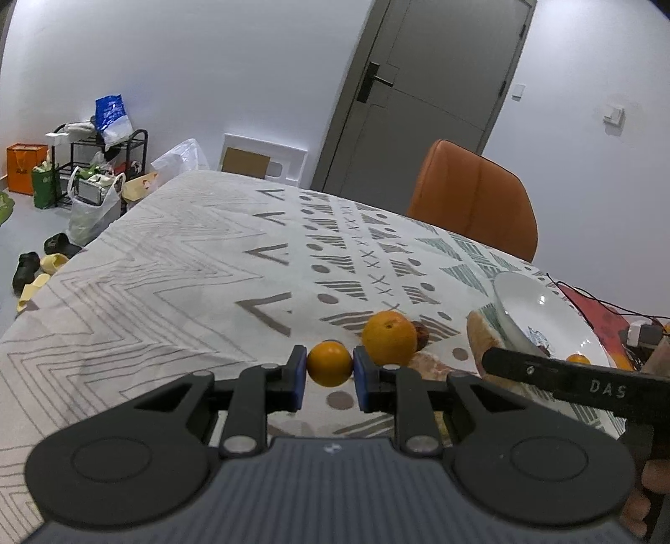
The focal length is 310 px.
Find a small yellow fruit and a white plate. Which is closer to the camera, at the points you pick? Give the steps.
Small yellow fruit: at (329, 359), depth ≈ 13.5 cm
White plate: at (534, 318), depth ≈ 36.3 cm
Comparison: 13.5 < 36.3
Closer: small yellow fruit
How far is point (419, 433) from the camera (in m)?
0.06
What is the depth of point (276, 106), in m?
1.42
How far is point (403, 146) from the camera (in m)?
1.58
